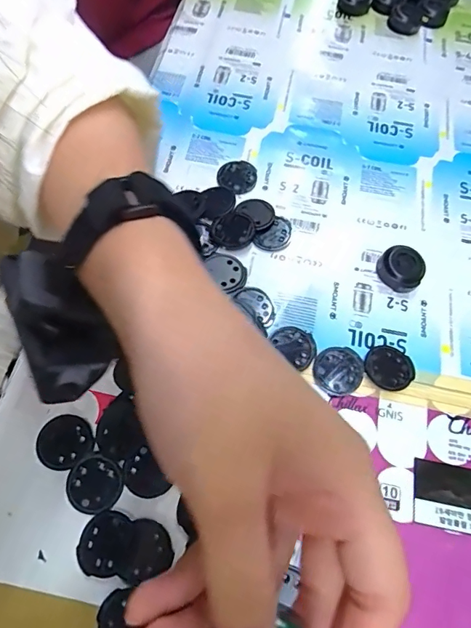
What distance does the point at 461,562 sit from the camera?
0.749ft

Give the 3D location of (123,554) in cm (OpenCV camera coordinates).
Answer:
(-5.6, 12.1, 22.2)

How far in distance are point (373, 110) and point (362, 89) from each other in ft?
0.083

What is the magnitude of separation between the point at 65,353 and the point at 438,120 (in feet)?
1.163

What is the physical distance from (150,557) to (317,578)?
12.0 cm

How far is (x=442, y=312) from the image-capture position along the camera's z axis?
29.3 cm

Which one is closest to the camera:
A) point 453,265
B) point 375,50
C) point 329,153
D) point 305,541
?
point 305,541

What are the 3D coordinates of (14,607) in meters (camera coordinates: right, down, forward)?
(-0.107, 0.142, 0.213)

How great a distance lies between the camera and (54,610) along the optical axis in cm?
21.4

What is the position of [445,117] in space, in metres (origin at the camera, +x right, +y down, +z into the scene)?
(0.175, -0.164, 0.369)

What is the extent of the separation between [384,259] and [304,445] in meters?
0.209

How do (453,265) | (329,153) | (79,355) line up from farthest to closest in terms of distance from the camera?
(329,153) > (453,265) > (79,355)

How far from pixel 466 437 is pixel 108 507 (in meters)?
0.204

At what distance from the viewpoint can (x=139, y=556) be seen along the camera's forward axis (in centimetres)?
22.3

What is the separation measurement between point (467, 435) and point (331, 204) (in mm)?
180

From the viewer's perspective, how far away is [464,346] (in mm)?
283

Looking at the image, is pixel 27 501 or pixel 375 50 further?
pixel 375 50

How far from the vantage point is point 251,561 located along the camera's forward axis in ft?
0.359

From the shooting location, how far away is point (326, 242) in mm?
313

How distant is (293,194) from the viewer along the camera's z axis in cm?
33.2

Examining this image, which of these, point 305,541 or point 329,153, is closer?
point 305,541

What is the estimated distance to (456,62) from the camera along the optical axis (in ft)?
1.345
